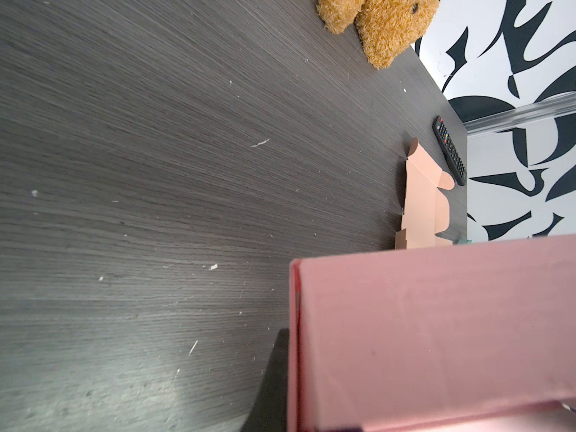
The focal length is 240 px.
closer: the surface at <351, 171> or the surface at <286, 398>:
The surface at <286, 398>.
camera-nearest of the surface at <96, 57> and the surface at <513, 70>:
The surface at <96, 57>.
the surface at <471, 287> depth estimate:
7 centimetres.
the surface at <513, 70> / the surface at <471, 287> distance:
75 centimetres.
spatial distance the surface at <351, 171> to the surface at <58, 23>:
29 centimetres.
true distance the surface at <286, 398> to the surface at <96, 57>:
21 centimetres.
